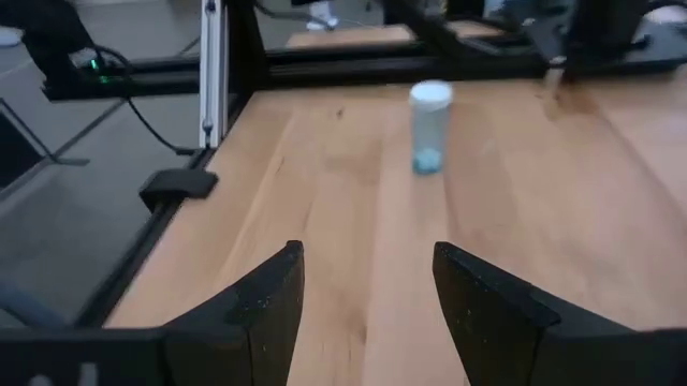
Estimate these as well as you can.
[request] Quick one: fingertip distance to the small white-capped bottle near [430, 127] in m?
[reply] roughly 0.146 meters
